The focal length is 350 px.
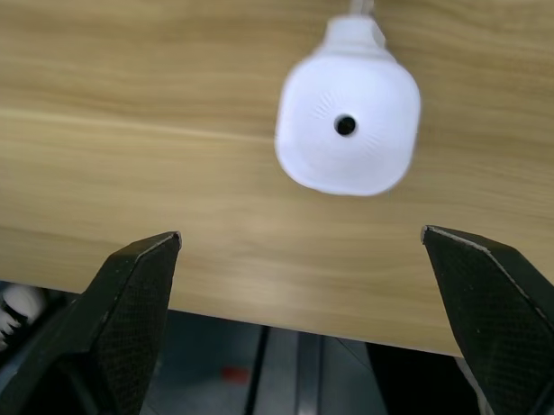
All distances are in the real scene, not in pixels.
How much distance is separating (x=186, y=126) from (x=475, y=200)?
16.0 cm

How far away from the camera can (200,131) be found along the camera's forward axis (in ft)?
0.654

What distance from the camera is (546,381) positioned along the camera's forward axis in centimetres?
6.2

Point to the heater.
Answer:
(349,138)

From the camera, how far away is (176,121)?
0.200 m

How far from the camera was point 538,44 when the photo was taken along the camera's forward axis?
6.61 inches

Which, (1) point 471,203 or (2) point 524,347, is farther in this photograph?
(1) point 471,203

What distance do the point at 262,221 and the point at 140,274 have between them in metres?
0.136

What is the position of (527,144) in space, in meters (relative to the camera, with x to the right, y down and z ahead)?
(0.125, -0.032, 0.175)

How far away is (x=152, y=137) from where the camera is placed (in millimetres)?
204

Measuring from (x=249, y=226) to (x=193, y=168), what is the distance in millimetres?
47

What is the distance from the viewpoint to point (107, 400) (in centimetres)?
6.2

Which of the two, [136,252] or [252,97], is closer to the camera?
[136,252]

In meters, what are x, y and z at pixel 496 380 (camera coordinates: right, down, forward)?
(0.045, 0.036, 0.073)

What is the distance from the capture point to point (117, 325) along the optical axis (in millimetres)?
64

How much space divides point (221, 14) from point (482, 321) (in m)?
0.185

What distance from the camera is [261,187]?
0.656 ft

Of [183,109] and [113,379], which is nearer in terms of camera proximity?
[113,379]
